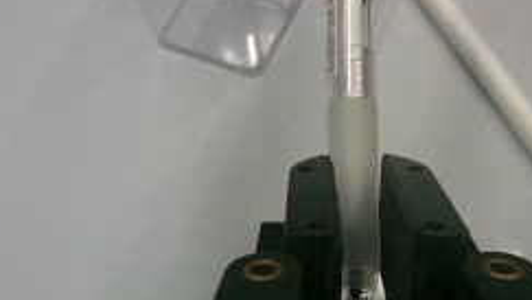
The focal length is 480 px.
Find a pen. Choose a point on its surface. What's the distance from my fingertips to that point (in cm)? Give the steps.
Where the fingertips would meet: at (366, 227), depth ≈ 11.2 cm
Pen: at (344, 7), depth ≈ 10.4 cm
Ahead = object depth − fingertip depth = 10.4 − 11.2 = -0.8 cm
Right of the fingertips ≈ -0.5 cm
Down from the fingertips ≈ -4.8 cm
Distance = √(ahead² + right² + down²) = √((-0.8)² + (-0.5)² + (-4.8)²) = 4.9 cm
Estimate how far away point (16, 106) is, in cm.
23.1
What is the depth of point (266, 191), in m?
0.21
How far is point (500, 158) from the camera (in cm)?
21.6
